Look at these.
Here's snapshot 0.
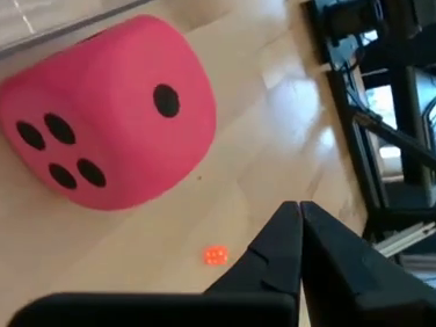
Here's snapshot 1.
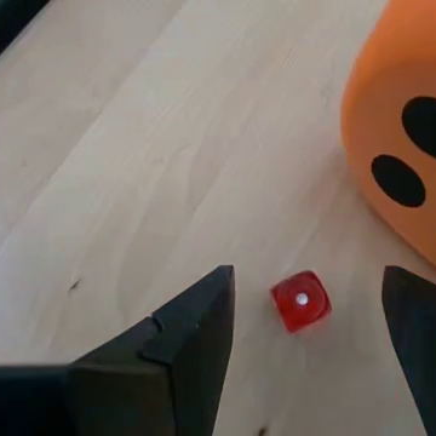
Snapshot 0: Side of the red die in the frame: left.
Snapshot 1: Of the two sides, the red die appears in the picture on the right.
